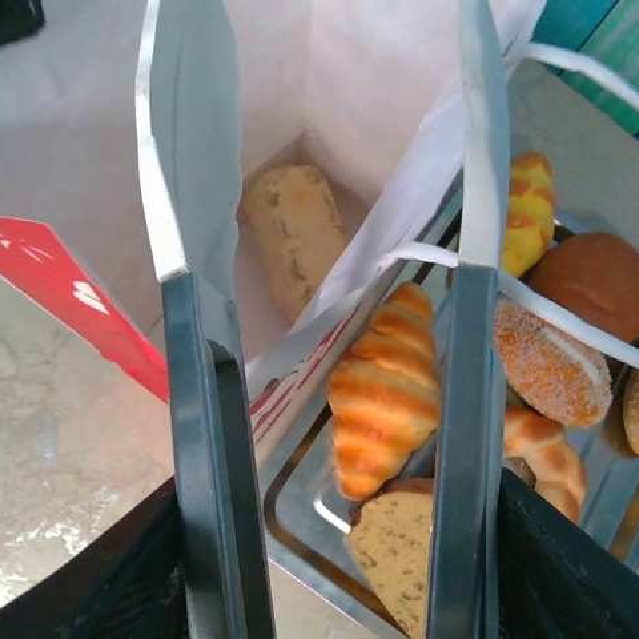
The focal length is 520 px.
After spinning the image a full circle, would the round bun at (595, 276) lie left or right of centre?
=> Right
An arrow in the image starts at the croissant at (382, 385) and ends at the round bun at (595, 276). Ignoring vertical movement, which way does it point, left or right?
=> Right
